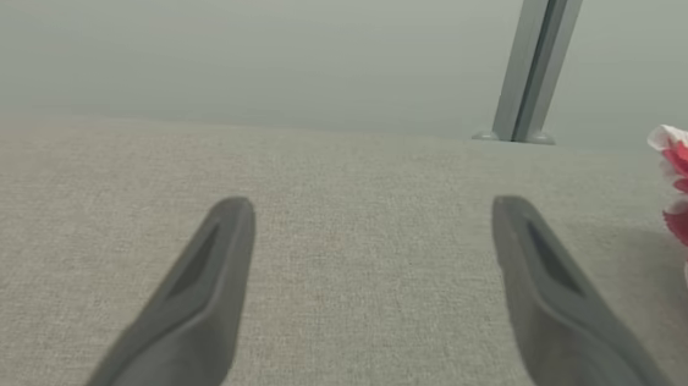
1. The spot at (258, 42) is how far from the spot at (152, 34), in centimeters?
11.4 centimeters
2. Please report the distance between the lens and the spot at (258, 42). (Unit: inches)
26.5 inches
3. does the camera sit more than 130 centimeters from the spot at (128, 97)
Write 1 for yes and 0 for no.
0
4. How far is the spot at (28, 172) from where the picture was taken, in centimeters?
33.7 centimeters
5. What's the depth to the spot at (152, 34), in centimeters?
66.3 centimeters
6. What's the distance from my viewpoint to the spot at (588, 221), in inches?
13.1 inches
